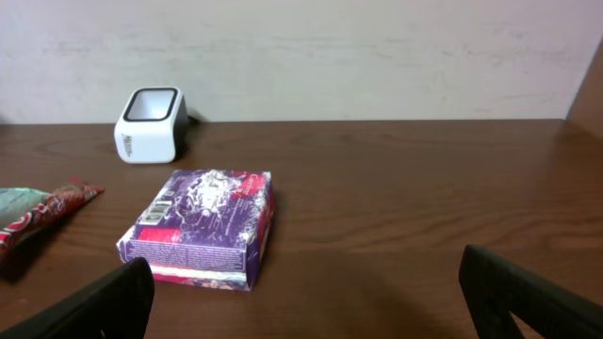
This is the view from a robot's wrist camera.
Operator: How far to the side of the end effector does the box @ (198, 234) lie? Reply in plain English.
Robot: The off-center distance of the box @ (198, 234) from the gripper centerline is 86 mm left.
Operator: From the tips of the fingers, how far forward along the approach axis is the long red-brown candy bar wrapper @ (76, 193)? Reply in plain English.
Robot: To be level with the long red-brown candy bar wrapper, the gripper must still advance 252 mm.
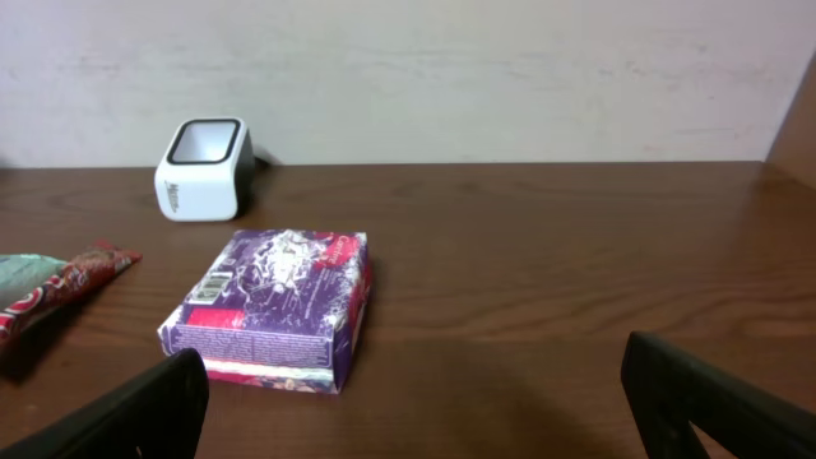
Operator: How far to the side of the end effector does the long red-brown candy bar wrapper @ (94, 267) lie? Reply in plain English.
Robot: The off-center distance of the long red-brown candy bar wrapper from the gripper centerline is 274 mm left.
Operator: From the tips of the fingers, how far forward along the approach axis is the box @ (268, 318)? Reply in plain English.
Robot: To be level with the box, the gripper must still advance 141 mm.
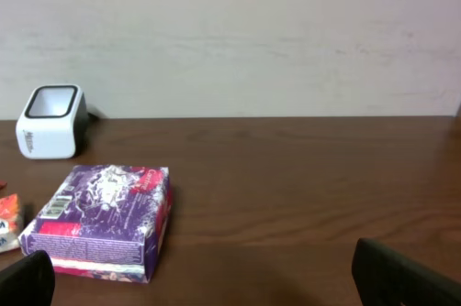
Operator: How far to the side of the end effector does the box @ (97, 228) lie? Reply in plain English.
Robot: The off-center distance of the box @ (97, 228) from the gripper centerline is 86 mm left.
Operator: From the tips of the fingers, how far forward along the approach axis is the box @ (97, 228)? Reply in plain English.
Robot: To be level with the box @ (97, 228), the gripper must still advance 141 mm.
